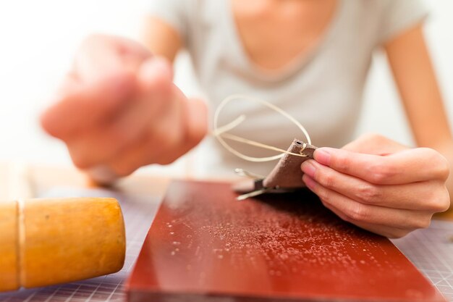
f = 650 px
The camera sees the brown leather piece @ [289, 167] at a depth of 14.7 in.
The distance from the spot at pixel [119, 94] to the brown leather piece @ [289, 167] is 4.7 in.
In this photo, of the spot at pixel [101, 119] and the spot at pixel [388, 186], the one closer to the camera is the spot at pixel [101, 119].
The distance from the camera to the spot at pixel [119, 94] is 11.7 in.
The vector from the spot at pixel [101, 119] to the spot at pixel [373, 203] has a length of 6.3 in.
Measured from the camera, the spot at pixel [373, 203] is 14.3 in away.
